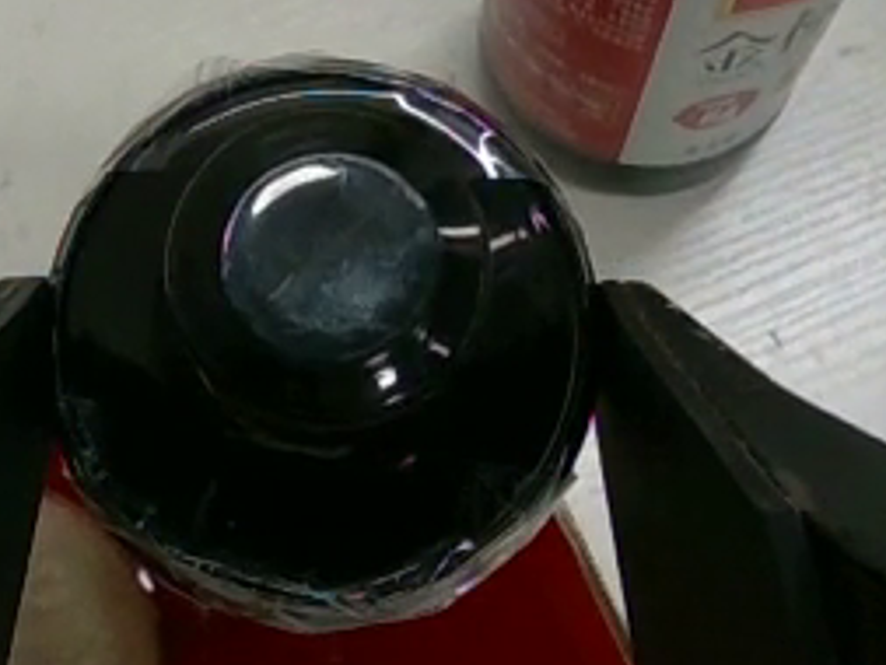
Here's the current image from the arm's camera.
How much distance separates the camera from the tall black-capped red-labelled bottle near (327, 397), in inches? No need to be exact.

5

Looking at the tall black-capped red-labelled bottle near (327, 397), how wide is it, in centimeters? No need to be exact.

5

